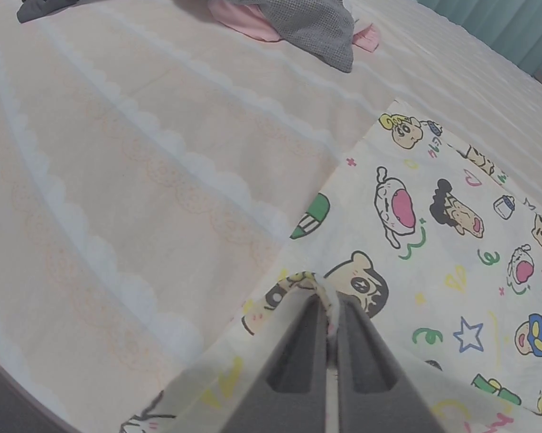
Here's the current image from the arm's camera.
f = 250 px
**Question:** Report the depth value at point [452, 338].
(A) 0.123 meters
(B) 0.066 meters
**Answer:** (A)

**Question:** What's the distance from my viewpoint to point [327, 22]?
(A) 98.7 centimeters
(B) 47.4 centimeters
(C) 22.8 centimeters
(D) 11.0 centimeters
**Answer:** (C)

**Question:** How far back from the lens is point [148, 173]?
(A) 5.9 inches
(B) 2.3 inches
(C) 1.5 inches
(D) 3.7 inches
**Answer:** (A)

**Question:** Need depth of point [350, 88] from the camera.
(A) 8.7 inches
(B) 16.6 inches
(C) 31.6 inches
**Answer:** (A)

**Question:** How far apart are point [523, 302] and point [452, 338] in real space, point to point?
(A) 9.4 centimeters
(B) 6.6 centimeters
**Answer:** (A)

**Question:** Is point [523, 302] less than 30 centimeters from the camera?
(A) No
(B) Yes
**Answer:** (B)

